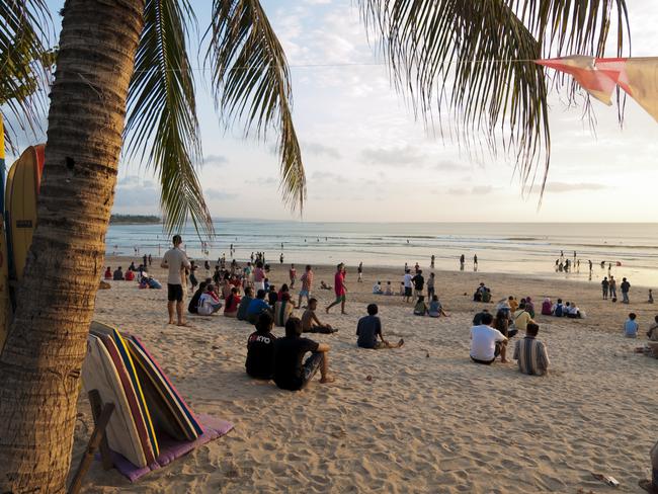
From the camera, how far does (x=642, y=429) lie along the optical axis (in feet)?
16.2

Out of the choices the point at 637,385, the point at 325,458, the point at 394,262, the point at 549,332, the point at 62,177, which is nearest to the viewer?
the point at 62,177

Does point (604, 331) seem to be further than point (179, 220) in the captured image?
Yes

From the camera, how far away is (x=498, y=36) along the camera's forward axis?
2375 mm

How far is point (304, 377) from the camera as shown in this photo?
209 inches

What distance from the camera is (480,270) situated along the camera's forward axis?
3719 cm

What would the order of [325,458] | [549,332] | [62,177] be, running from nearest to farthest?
1. [62,177]
2. [325,458]
3. [549,332]

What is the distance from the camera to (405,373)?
6684 millimetres

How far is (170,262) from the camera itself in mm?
8289

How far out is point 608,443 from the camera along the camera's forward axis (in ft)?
14.5

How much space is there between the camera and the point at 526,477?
3.55m

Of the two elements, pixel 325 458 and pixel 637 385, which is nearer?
pixel 325 458

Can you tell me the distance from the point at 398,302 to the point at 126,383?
17098 mm

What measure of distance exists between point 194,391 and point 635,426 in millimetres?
4840

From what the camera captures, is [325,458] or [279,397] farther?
[279,397]

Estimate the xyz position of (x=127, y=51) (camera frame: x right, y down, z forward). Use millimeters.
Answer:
(-1000, -970, 2285)

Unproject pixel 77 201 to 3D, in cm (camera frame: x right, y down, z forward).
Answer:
(-115, -21, 211)

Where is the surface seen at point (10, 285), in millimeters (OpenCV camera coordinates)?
(-2648, 324, 3838)

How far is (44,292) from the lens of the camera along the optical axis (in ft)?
6.86

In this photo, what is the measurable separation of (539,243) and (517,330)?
6935cm

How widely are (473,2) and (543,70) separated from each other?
1.67ft

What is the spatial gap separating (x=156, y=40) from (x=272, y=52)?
1.25 m

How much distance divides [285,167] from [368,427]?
8.51 ft
